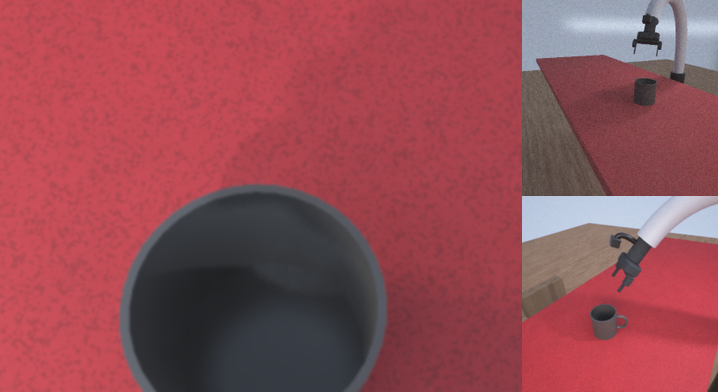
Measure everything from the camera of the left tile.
Of the spot at pixel (225, 57) and the mug @ (250, 331), the lower depth value goes to the mug @ (250, 331).
From the viewpoint of this photo, the spot at pixel (303, 36) is 34.6 cm away.
Looking at the spot at pixel (160, 145) and the spot at pixel (287, 352), what sits nearer the lens is the spot at pixel (287, 352).
